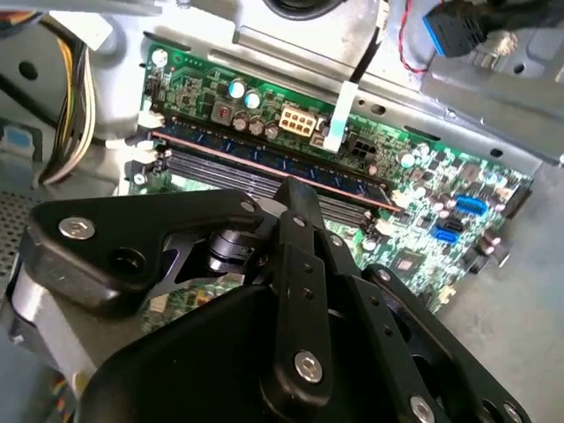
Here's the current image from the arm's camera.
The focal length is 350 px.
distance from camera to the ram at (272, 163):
184 mm
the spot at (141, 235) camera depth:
77 mm
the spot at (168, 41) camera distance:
186 mm
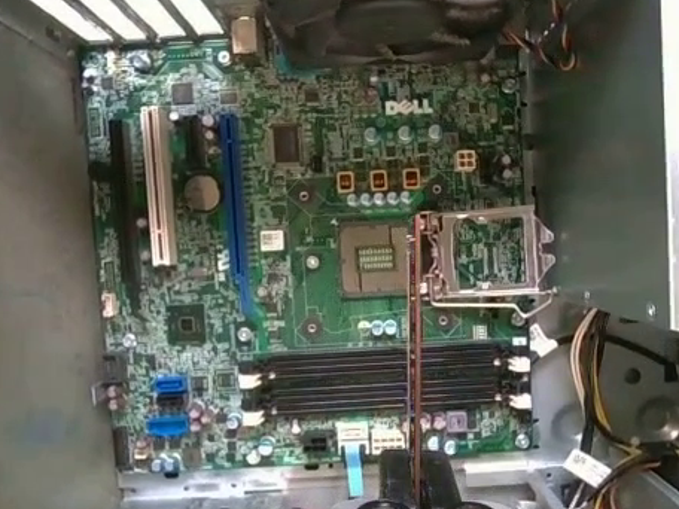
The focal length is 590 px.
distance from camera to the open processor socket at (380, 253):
335 mm
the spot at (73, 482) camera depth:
304 mm
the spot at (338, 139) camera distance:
336 mm
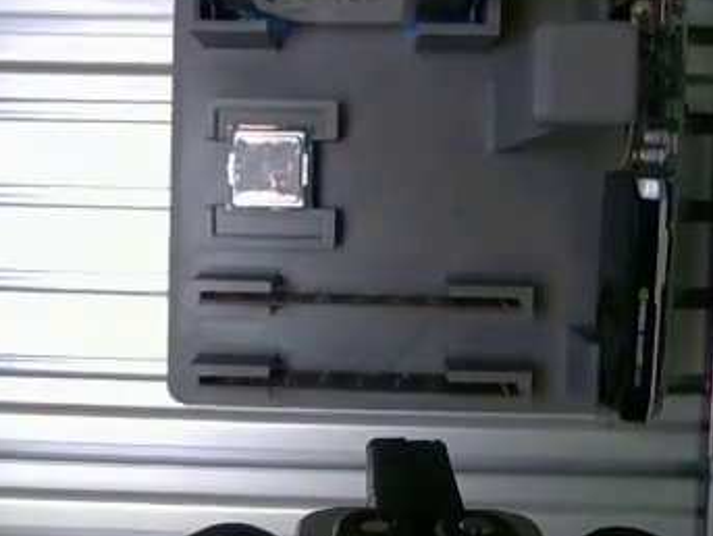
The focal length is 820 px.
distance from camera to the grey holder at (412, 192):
363 mm
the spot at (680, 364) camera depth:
375 mm
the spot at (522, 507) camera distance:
378 mm
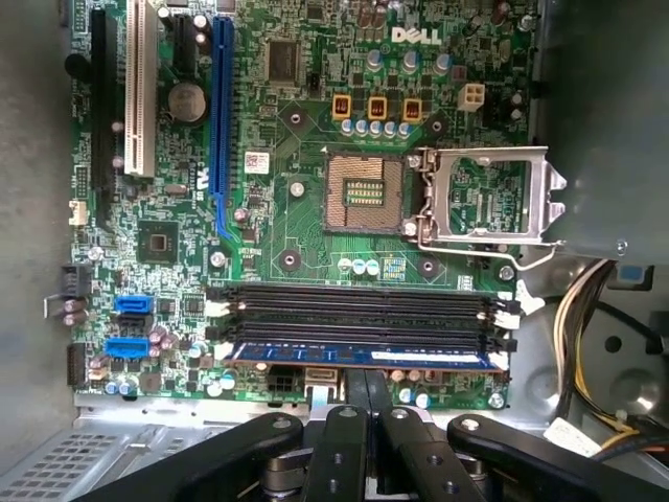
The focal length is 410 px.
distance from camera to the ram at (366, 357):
207 mm
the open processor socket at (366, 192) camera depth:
222 mm
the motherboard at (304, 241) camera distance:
225 mm
